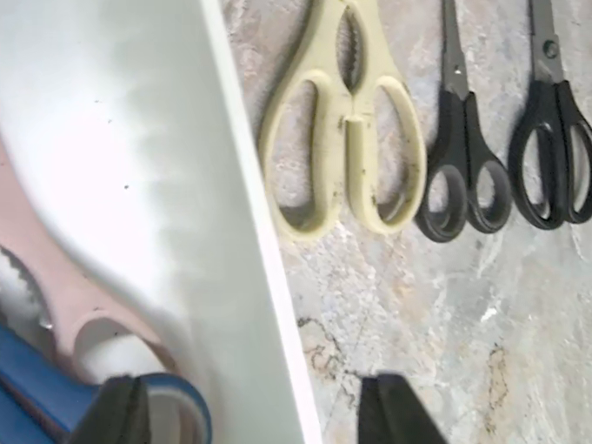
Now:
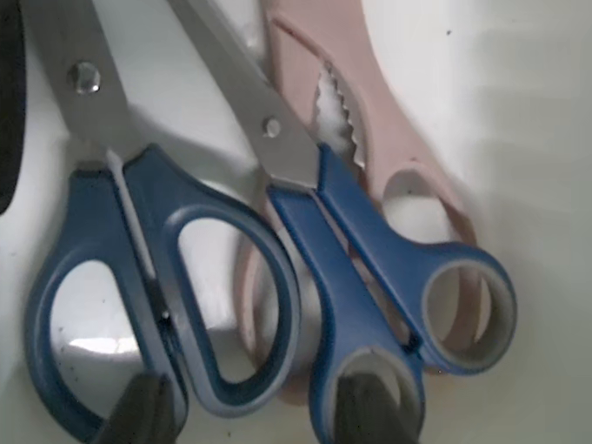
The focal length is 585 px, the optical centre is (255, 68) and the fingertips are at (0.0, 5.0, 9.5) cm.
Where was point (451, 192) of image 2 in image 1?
[146, 327]
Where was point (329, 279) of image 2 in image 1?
out of view
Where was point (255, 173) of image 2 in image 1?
out of view
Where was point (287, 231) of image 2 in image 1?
out of view
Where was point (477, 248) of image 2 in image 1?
[174, 374]
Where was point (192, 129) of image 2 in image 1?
out of view
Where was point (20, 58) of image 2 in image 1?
out of view
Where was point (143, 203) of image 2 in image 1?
out of view
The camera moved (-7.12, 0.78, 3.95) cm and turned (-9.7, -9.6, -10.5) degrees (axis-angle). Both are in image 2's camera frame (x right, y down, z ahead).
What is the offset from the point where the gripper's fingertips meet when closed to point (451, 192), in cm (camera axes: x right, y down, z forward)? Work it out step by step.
Match in image 1: (146, 327)
Lens distortion: small
With the camera's turn undone = (146, 327) rotated by (9.7, 9.6, 10.5) degrees = (215, 199)
Disparity in x = 215 - 451 = -236 px
Pixels from centre = 215 - 255 = -40 px
Depth = (focal length × move right - pixels from centre × move ahead) / disparity = (585 × (-7.12) - (-40) × 3.95) / (-236) = (-4165.2 - (-158)) / (-236) = -4007.2 / (-236) = 17.0 cm
Right of the camera ≈ 5.7 cm
Down from the camera ≈ 3.4 cm
Offset = (right, down, depth) - fingertips = (5.7, 3.4, 17.0) - (0.0, 5.0, 9.5) = (5.7, -1.6, 7.5) cm
Between the fingers? no
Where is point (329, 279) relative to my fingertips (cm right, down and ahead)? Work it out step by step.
Match in image 1: out of view, so can't triangulate
Depth ≈ 14.9 cm
Right of the camera ≈ 1.9 cm
Down from the camera ≈ 5.0 cm
Offset = (right, down, depth) - fingertips = (1.9, 5.0, 14.9) - (0.0, 5.0, 9.5) = (1.9, 0.0, 5.4) cm
Between the fingers? no
